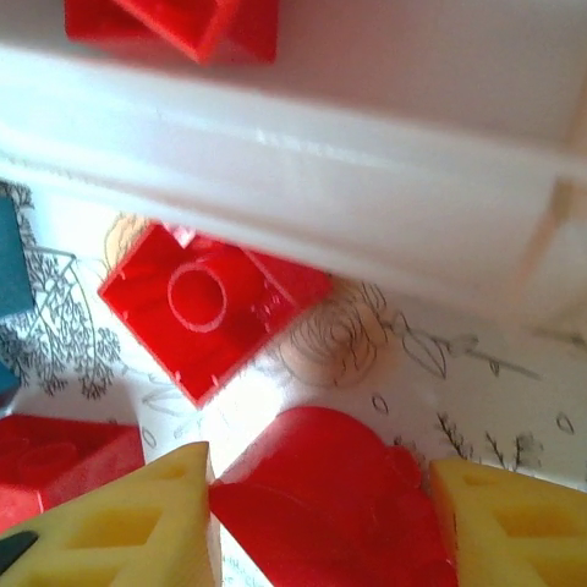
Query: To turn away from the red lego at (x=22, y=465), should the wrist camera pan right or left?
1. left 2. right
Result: 2
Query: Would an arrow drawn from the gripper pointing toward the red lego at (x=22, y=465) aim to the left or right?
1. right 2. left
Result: 2
